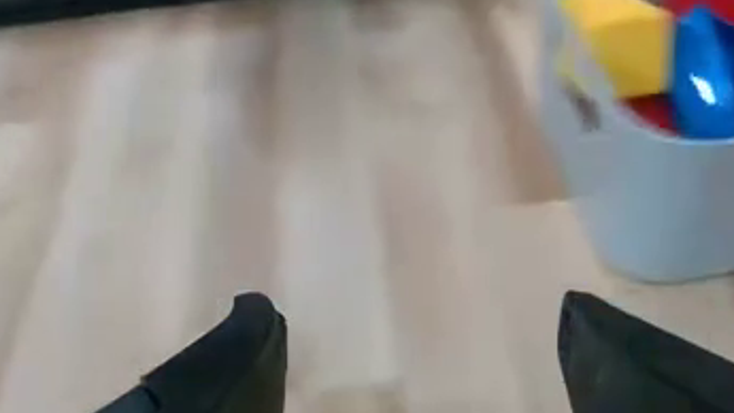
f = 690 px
Depth reading at the spot at pixel (432, 237)?
0.304 m.
Out of the spot at pixel (662, 154) and the spot at pixel (105, 258), which is closer in?
The spot at pixel (662, 154).
Can you tell how far the spot at pixel (205, 245) is from the camera?
0.309 m.
